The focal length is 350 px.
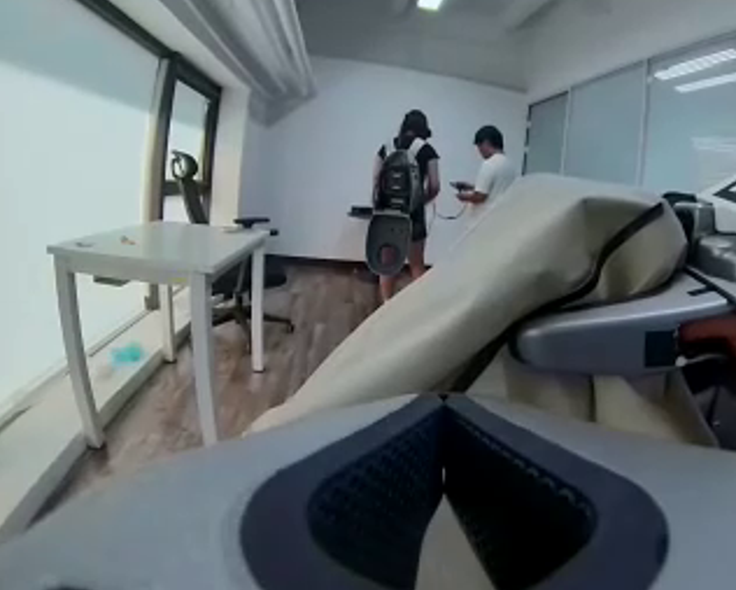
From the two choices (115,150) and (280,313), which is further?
(280,313)

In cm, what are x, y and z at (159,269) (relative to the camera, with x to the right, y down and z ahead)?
(-63.7, -5.9, 103.9)

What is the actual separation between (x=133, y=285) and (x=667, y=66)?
4.25 metres

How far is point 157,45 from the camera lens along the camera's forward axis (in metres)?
1.75

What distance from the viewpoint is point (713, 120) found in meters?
1.47

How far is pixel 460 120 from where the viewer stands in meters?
3.95

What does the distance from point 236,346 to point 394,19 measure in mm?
4087

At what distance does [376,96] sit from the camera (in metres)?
3.85

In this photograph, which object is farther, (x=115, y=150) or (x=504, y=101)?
(x=504, y=101)

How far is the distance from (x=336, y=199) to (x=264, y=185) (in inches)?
34.30

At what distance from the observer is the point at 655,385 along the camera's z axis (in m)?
0.14

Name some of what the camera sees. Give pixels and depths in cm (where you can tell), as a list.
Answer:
- white table (159, 255): 110.0 cm
- garment (483, 283)

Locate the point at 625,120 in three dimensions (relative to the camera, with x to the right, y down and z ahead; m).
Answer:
(2.212, -1.473, 2.278)

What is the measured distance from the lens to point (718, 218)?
13.4 cm

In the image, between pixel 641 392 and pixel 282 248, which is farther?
pixel 282 248

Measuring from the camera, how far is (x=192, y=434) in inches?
56.95

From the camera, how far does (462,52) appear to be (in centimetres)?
372.9

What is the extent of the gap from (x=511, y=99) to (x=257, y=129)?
3.24 m
